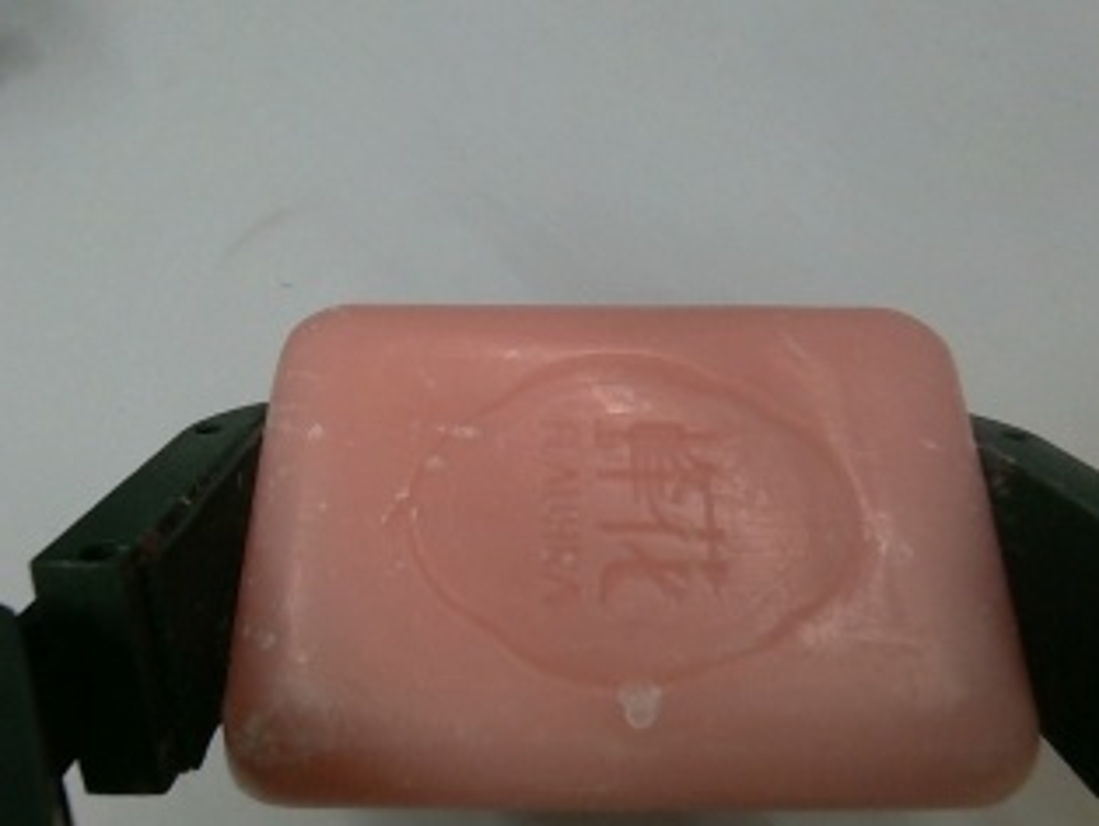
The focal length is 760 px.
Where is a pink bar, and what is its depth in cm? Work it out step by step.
Position in the image: (617, 554)
Edges: (250, 558), (995, 558)
Size in the image = 995 - 250 = 745 px
Physical size ≈ 7.4 cm
Depth = focal length × physical size / size in the image = 760 × 7.4 / 745 = 7.5 cm
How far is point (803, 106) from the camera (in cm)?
18.3
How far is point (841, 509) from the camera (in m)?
0.075
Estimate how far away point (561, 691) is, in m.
0.068
